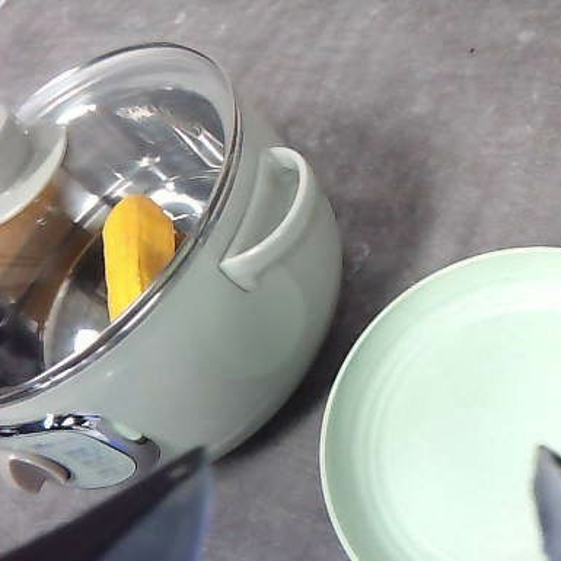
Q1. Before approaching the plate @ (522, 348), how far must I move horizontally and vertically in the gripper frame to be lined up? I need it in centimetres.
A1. 8.2 cm to the right / 6.3 cm down

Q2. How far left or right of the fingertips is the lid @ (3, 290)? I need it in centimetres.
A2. 23.9 cm to the left

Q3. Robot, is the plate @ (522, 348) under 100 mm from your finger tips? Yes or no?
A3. No

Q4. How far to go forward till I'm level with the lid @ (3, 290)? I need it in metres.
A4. 0.295 m

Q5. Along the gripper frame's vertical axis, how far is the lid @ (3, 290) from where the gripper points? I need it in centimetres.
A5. 5.5 cm down

